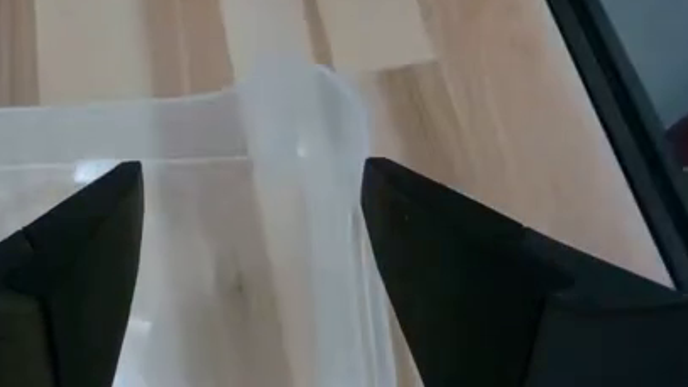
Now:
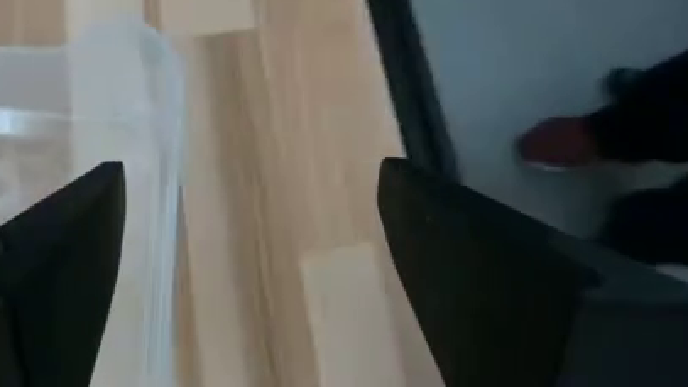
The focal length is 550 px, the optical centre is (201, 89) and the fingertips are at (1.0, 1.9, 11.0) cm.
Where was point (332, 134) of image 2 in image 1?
[536, 160]
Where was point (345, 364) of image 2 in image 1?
out of view
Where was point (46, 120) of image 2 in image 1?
[220, 163]
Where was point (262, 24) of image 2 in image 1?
[441, 50]
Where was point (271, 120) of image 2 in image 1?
[466, 151]
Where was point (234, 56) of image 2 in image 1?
[414, 86]
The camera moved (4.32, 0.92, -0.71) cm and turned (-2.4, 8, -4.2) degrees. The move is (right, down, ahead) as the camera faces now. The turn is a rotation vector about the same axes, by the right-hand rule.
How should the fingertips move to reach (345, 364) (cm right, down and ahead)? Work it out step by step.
In image 1: out of view, so can't triangulate
Depth ≈ 21.1 cm
Right of the camera = (x - centre x) × depth / focal length = (345 - 201) × 21.1 / 550 = 5.5 cm
Down from the camera = (y - centre y) × depth / focal length = (364 - 89) × 21.1 / 550 = 10.6 cm
From the fingertips = (right, down, depth) - fingertips = (5.5, 10.6, 21.1) - (1.0, 1.9, 11.0) = (4.5, 8.7, 10.1) cm
Is that point where the fingertips would close? no
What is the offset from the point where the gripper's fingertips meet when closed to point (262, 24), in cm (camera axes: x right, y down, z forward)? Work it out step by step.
In image 1: (441, 50)
Lens distortion: small
Without the rotation = (441, 50) rotated by (2.4, -8, 4.2) degrees = (358, 43)
Parallax in x = 358 - 262 = 96 px
Pixels from centre = 358 - 201 = 157 px
Depth = (focal length × move right - pixels from centre × move ahead) / parallax = (550 × 4.32 - 157 × (-0.71)) / 96 = (2376 - (-111.47)) / 96 = 2487.47 / 96 = 25.9 cm
Right of the camera = (x - centre x) × depth / focal length = (262 - 201) × 25.9 / 550 = 2.9 cm
Down from the camera = (y - centre y) × depth / focal length = (24 - 89) × 25.9 / 550 = -3.1 cm
From the fingertips = (right, down, depth) - fingertips = (2.9, -3.1, 25.9) - (1.0, 1.9, 11.0) = (1.9, -5.0, 14.9) cm
Is that point where the fingertips would close? no
